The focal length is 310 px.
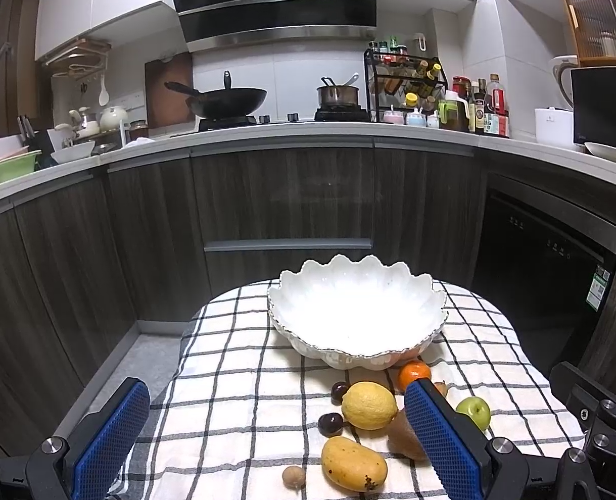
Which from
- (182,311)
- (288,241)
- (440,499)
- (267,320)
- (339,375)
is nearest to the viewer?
(440,499)

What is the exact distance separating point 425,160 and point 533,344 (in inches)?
25.52

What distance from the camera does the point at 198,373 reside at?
396mm

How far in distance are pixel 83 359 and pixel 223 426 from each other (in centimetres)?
84.7

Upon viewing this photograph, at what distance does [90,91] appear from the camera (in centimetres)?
123.1

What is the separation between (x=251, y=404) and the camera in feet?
1.14

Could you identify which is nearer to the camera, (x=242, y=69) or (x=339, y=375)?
(x=339, y=375)

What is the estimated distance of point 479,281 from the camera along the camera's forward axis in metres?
1.00

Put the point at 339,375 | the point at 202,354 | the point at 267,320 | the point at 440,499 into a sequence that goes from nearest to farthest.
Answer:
the point at 440,499, the point at 339,375, the point at 202,354, the point at 267,320

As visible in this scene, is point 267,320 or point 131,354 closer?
point 267,320

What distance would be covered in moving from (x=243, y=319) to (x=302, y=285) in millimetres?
124

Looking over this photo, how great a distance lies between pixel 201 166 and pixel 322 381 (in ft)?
2.69

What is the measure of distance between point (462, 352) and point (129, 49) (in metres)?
1.91

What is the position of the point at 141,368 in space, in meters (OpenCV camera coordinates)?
(-0.659, 0.459, 1.036)

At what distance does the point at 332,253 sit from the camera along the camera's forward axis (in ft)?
3.49

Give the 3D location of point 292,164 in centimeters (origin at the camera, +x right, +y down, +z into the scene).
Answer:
(-4.4, -27.2, 96.4)

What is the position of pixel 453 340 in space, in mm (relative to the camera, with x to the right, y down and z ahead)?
(245, 141, 460)

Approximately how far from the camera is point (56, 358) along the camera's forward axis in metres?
0.68

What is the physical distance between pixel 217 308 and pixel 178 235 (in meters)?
0.59

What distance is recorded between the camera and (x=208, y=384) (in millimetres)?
378

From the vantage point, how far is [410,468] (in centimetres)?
25.2

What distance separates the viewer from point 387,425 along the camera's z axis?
0.31 m

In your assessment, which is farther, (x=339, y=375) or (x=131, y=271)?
(x=131, y=271)
